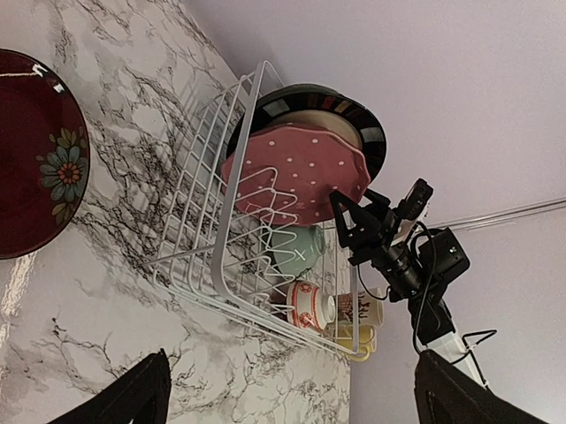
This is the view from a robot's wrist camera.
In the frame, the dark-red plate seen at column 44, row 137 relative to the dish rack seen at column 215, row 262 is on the left.
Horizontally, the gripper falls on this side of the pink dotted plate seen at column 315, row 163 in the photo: left
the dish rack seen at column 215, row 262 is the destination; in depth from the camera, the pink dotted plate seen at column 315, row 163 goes closer
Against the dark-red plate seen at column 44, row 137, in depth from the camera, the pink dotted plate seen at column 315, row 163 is farther.
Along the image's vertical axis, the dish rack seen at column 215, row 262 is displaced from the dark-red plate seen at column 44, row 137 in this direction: down.
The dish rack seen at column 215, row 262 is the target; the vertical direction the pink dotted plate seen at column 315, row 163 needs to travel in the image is down.
